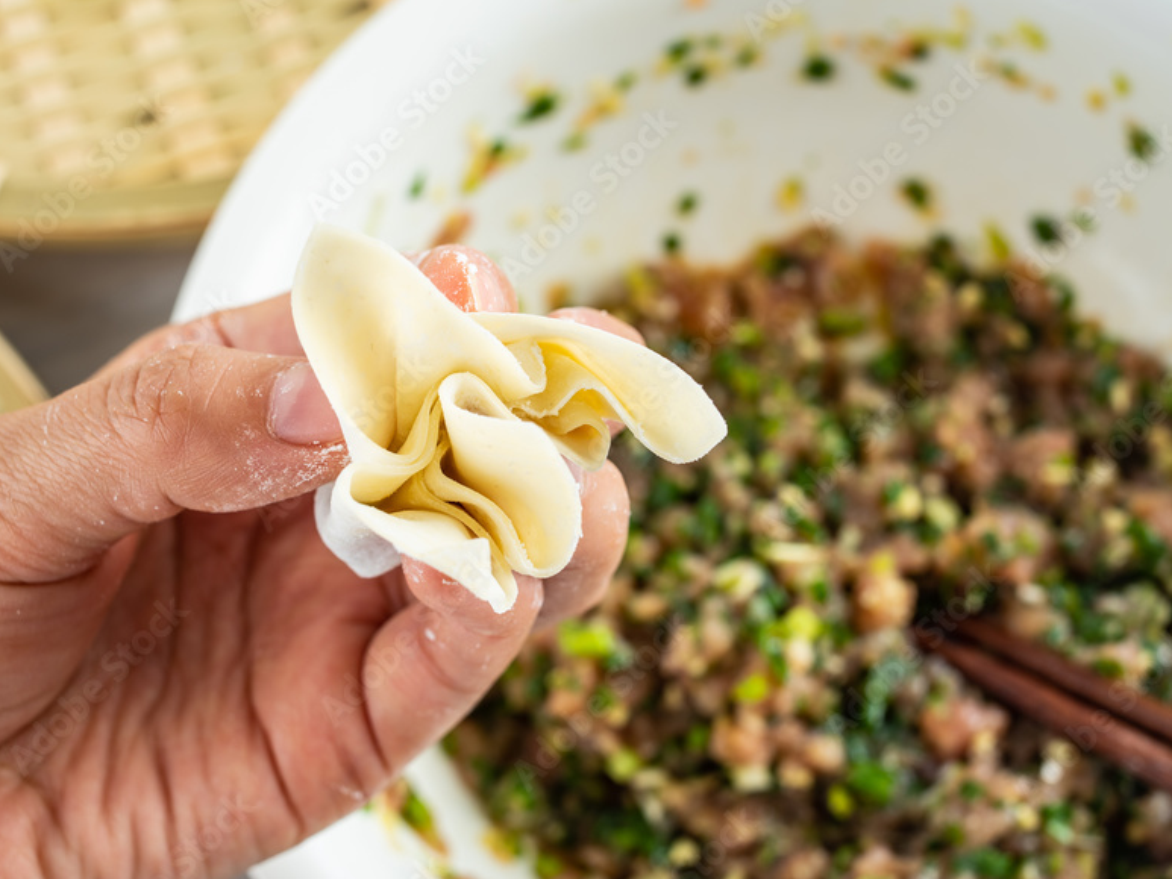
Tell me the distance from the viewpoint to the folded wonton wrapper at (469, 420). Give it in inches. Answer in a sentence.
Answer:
The folded wonton wrapper at (469, 420) is at a depth of 8.2 in.
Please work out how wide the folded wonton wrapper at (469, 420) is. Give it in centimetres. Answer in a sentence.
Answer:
The folded wonton wrapper at (469, 420) measures 5.5 cm across.
